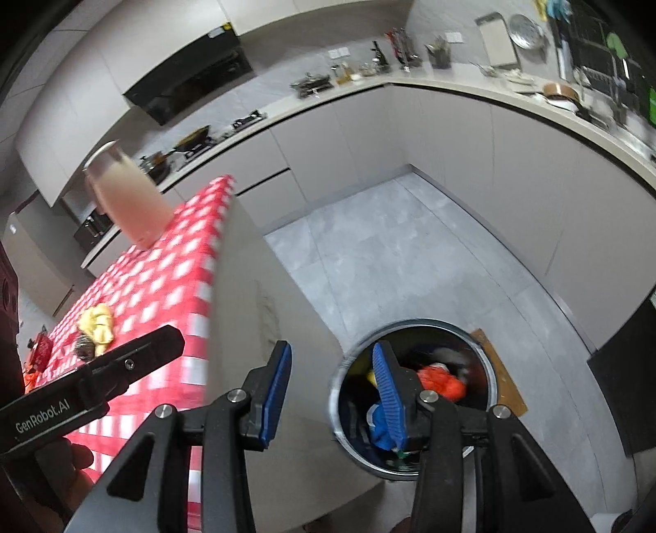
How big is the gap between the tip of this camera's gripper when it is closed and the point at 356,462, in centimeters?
24.3

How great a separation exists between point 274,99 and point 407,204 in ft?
4.508

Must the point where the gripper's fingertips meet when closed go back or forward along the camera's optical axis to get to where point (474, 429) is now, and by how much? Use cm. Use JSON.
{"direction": "back", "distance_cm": 6.7}

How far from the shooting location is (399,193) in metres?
1.721

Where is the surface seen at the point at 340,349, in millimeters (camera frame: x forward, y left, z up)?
(1112, -46, -301)

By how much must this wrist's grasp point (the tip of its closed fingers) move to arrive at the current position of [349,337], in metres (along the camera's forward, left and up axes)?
(1.032, -0.089, -0.222)

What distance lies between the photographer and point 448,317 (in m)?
1.041

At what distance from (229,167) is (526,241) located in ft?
5.848

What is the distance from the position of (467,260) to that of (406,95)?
3.499 feet

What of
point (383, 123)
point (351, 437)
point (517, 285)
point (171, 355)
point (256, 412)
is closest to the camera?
point (256, 412)

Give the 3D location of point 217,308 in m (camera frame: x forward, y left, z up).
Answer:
(0.306, 0.148, -0.035)

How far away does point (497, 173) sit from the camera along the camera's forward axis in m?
0.888

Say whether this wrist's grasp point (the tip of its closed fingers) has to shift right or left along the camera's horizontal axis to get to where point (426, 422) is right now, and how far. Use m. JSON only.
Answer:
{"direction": "right", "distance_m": 0.030}

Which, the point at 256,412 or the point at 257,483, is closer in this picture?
the point at 256,412

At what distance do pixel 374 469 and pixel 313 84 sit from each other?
2086 millimetres

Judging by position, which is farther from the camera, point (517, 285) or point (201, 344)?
point (517, 285)

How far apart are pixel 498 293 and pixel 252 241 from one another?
1082mm

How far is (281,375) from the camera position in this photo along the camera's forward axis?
0.095 m

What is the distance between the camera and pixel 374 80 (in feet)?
4.390

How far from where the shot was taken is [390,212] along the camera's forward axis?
1.614m

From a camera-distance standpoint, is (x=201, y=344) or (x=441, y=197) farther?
(x=441, y=197)

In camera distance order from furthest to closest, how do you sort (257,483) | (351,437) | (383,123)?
(383,123), (351,437), (257,483)

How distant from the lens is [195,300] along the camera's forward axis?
27.0 cm

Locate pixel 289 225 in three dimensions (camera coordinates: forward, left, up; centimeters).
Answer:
(191.3, 31.9, 44.2)

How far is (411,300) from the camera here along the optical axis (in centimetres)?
116.8

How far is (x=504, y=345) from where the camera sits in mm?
856

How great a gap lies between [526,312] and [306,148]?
1613mm
